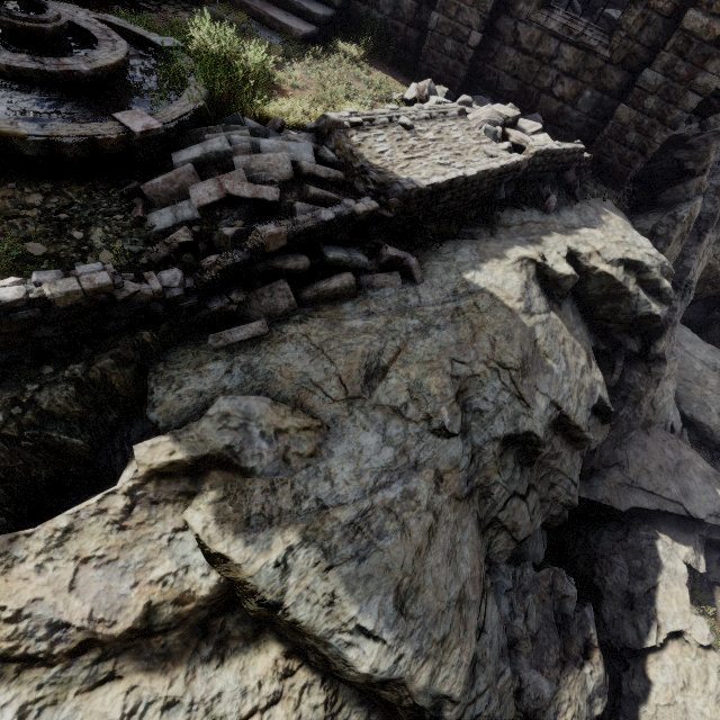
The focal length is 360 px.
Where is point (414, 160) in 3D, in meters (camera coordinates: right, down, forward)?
(0.88, -3.22, 5.80)

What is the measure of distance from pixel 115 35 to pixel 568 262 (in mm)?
8245

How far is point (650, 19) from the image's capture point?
7.51 m

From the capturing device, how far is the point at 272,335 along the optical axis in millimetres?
4113

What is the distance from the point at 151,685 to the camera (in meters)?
2.73

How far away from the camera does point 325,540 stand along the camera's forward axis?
3.04 metres

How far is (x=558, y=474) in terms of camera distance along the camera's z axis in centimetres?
561

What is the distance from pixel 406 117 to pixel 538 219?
11.0ft

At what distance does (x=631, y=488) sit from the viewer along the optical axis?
959 centimetres

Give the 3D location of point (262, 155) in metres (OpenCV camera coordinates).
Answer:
(-1.27, -2.67, 4.71)

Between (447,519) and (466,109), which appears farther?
(466,109)

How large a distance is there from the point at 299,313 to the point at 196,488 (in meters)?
2.21

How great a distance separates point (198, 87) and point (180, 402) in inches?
199

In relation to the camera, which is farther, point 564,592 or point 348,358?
point 564,592

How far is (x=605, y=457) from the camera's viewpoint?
8961 millimetres

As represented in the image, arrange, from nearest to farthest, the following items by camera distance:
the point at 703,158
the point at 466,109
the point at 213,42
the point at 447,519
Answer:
the point at 447,519, the point at 213,42, the point at 466,109, the point at 703,158

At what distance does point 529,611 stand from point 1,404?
6.27m

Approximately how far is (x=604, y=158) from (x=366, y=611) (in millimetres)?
11182

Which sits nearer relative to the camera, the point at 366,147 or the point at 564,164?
the point at 366,147

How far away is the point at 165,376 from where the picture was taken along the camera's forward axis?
3.54 m

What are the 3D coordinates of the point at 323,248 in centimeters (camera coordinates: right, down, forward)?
(-46, -140, 450)

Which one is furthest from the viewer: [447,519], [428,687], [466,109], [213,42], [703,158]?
[703,158]

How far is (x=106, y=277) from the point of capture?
294cm
